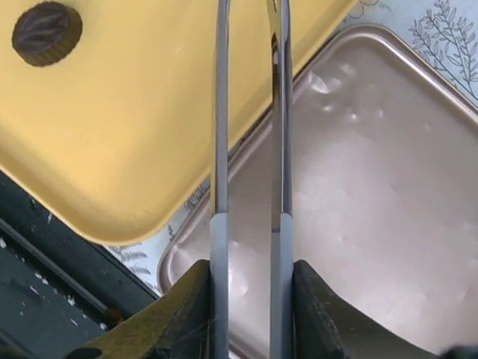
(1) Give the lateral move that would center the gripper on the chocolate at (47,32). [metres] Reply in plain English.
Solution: With respect to the gripper tips, the lateral displacement of the chocolate at (47,32) is 0.101 m left.
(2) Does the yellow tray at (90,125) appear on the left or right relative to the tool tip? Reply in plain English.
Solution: To bring the tool in line with the yellow tray at (90,125), nudge it left.
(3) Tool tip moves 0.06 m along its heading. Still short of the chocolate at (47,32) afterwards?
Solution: yes
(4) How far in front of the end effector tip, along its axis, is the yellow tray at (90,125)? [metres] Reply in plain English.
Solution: Along the tool axis, the yellow tray at (90,125) sits beyond the tool tip by 0.109 m.
